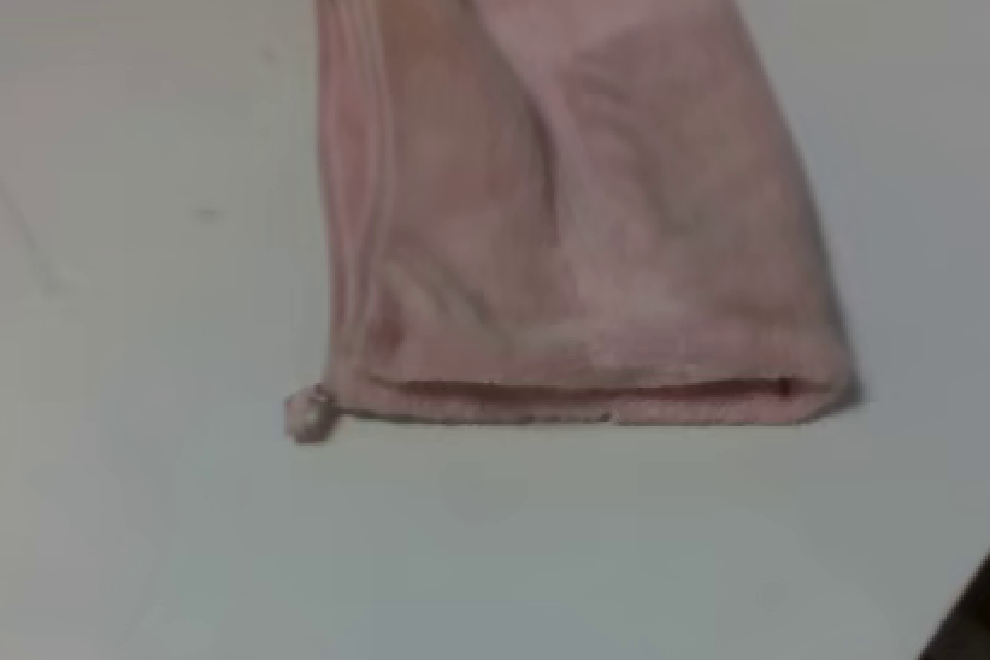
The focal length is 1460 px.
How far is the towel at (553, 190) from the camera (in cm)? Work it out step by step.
Actual span ≈ 17.0 cm
Endpoints: (326, 190), (805, 190)
Apparent span = 805 − 326 = 479 px
Distance = focal length × actual span / apparent span = 1460 × 17.0 / 479 = 51.8 cm
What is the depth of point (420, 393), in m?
0.473
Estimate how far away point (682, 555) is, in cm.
46.3
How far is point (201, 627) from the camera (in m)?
0.432
